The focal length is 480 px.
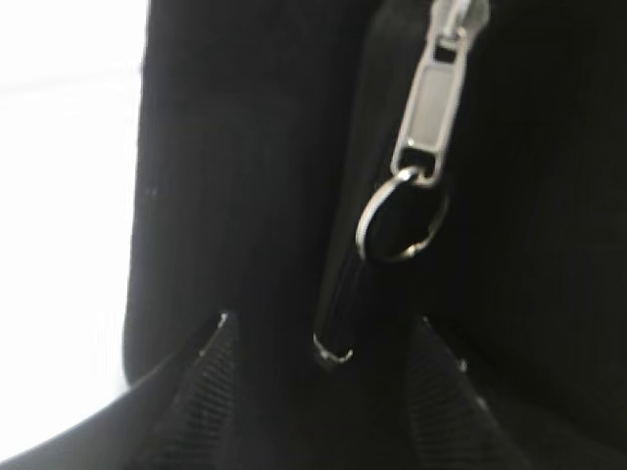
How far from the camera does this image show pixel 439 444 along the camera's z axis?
9.5 centimetres

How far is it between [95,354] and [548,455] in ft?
0.53

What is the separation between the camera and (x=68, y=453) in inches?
2.51

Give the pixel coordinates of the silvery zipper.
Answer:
(431, 109)

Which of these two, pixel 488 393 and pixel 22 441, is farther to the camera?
pixel 22 441

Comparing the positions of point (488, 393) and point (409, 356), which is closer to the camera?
point (488, 393)

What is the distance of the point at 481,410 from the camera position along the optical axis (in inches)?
3.02

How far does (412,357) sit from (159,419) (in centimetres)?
6.1

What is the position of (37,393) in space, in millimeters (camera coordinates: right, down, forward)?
(-94, 60, 166)

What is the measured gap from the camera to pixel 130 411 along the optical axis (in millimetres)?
76

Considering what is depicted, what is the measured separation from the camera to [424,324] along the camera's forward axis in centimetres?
10.8

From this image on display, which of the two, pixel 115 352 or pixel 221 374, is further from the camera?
pixel 115 352

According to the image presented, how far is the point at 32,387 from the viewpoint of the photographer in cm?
16.8

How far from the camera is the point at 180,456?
0.249 feet

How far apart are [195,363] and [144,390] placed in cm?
1.1

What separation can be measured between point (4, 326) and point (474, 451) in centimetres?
18.1

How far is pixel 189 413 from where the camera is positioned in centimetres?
8.1

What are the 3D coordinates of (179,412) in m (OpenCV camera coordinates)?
(-0.021, 0.031, 0.077)
